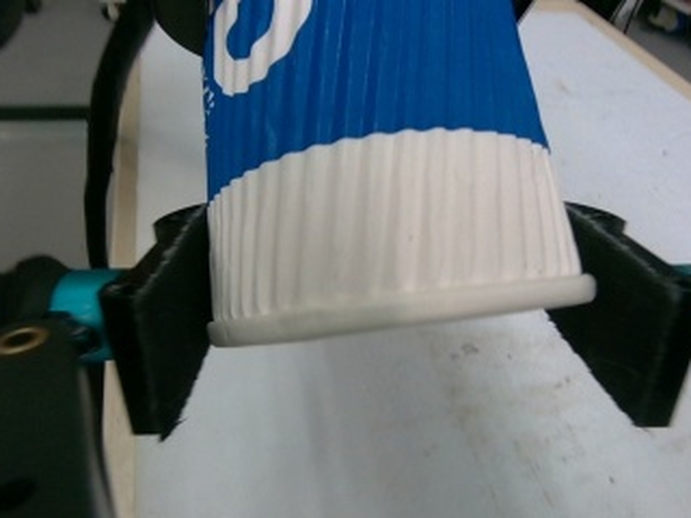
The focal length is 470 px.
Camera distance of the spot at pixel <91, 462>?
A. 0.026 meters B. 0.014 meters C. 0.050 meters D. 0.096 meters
C. 0.050 meters
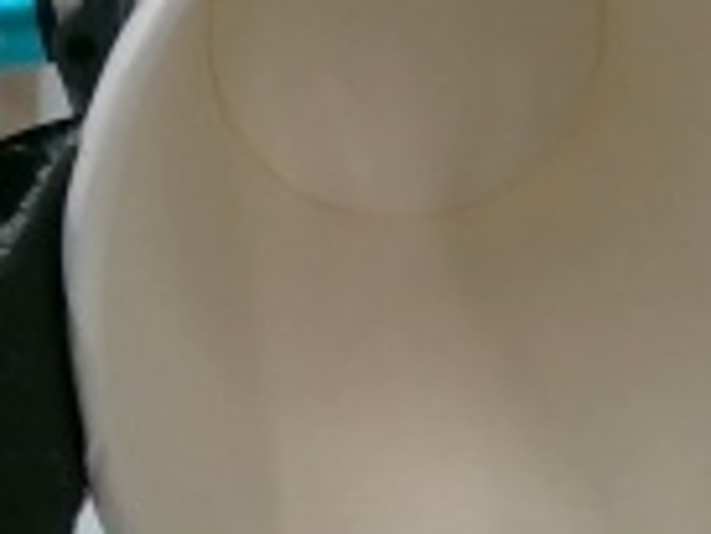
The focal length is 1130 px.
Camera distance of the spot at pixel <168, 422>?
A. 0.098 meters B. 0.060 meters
A. 0.098 meters
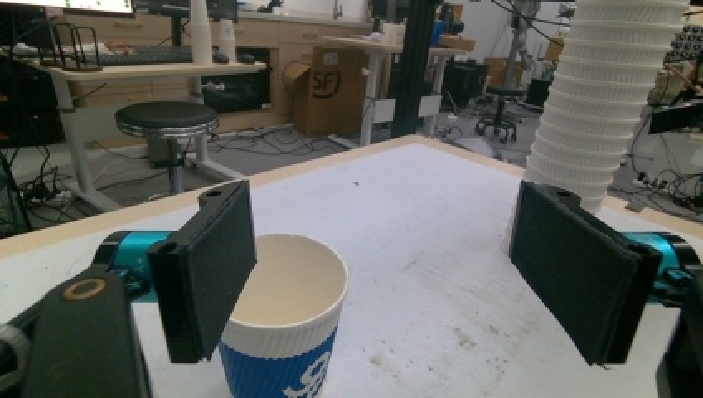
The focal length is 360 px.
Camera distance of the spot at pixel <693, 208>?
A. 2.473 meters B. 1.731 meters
A. 2.473 meters
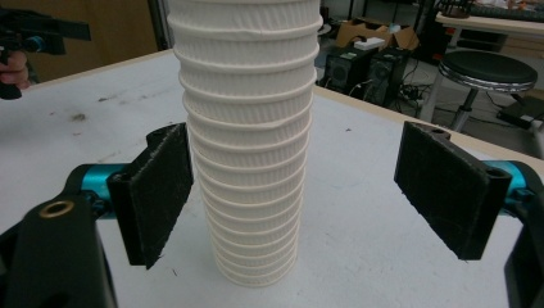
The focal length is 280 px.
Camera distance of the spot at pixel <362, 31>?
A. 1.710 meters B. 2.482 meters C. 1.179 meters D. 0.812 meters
B. 2.482 meters
